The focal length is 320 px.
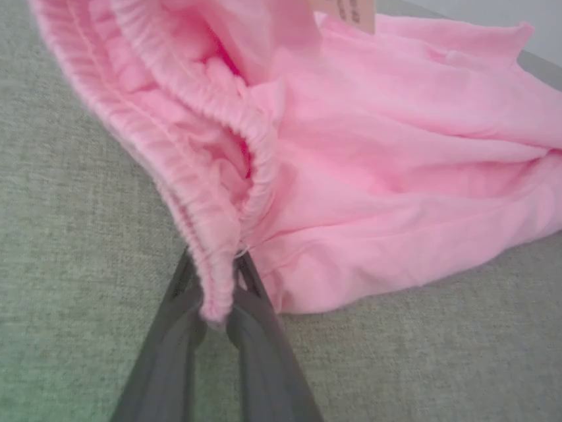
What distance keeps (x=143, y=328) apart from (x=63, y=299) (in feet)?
0.072

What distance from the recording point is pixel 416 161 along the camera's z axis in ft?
0.406

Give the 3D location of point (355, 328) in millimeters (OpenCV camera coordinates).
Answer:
(23, 37, 109)

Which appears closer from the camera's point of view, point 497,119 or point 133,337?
point 133,337

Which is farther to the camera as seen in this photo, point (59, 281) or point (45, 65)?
point (45, 65)

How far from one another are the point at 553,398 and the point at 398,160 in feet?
0.354

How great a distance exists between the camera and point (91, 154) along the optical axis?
0.094 meters

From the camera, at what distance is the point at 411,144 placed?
0.121 metres

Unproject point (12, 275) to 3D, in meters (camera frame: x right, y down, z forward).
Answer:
(-0.068, 0.017, 0.073)

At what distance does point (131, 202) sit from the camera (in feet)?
0.306

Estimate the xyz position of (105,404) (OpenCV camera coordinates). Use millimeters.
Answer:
(-42, 47, 73)

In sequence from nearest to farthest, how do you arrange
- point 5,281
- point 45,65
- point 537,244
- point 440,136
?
point 5,281 → point 45,65 → point 440,136 → point 537,244

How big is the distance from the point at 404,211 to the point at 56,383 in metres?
0.109

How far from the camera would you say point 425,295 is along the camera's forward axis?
0.412ft

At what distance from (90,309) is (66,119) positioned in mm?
62

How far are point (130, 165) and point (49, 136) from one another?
27 millimetres

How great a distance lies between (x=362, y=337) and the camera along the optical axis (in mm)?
109

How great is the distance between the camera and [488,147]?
0.137m

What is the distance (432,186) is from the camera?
0.131 metres

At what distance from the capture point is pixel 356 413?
0.326 ft

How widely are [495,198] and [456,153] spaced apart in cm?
2.5

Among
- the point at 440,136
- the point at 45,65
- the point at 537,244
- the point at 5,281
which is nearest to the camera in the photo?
the point at 5,281
